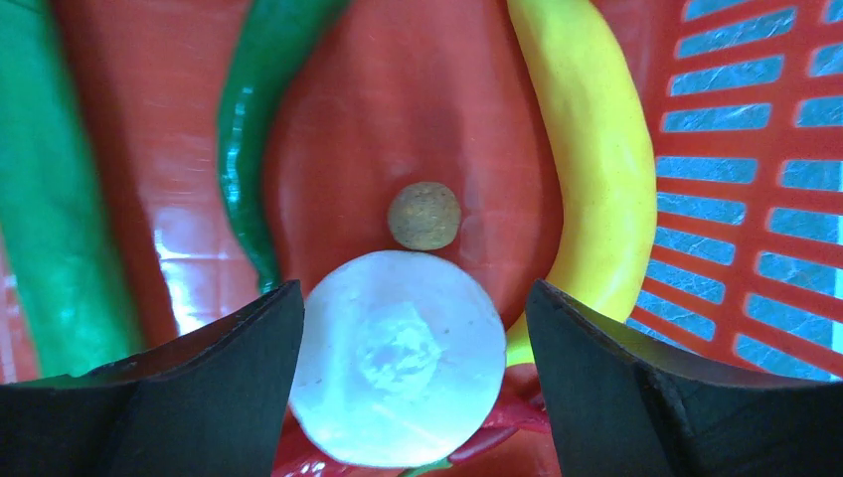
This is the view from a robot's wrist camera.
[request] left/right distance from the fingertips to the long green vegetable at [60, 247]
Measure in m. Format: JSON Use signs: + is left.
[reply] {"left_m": 0.110}
